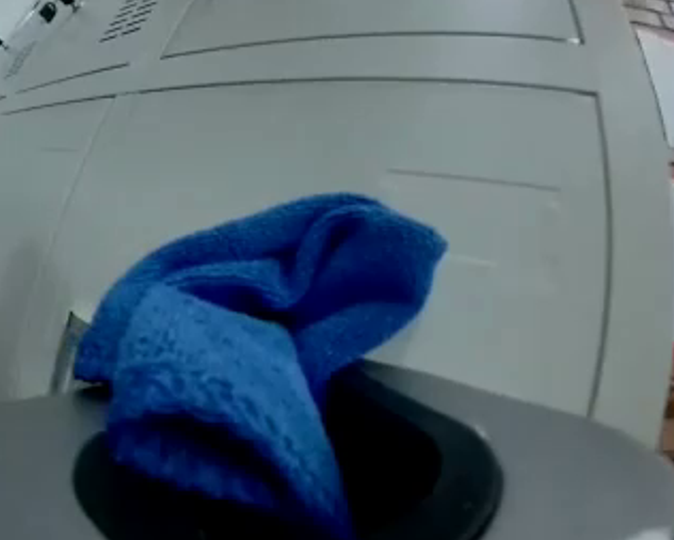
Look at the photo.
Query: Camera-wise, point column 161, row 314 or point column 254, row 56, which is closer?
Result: Point column 161, row 314.
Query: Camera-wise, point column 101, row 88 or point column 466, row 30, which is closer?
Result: Point column 466, row 30.
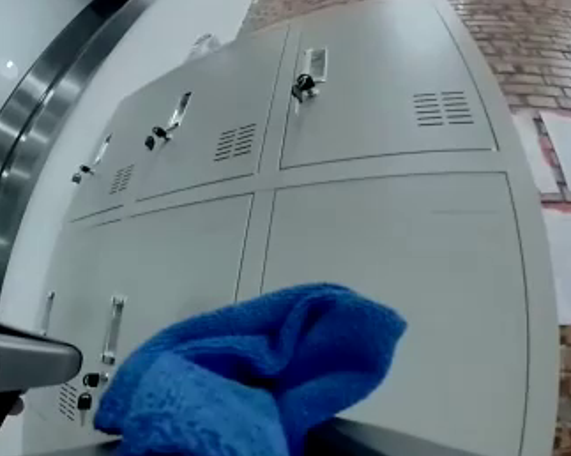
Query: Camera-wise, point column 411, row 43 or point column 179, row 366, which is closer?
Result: Point column 179, row 366.
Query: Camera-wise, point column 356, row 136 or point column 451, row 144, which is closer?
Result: Point column 451, row 144.
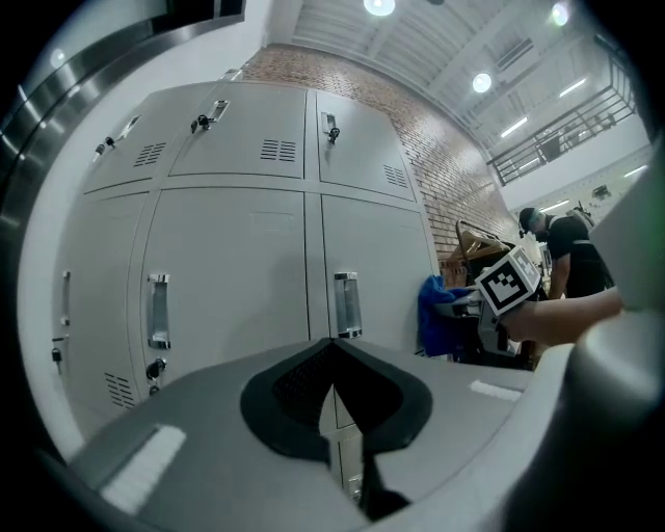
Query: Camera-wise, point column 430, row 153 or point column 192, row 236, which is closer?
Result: Point column 192, row 236.
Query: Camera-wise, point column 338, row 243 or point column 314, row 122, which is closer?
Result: Point column 338, row 243.
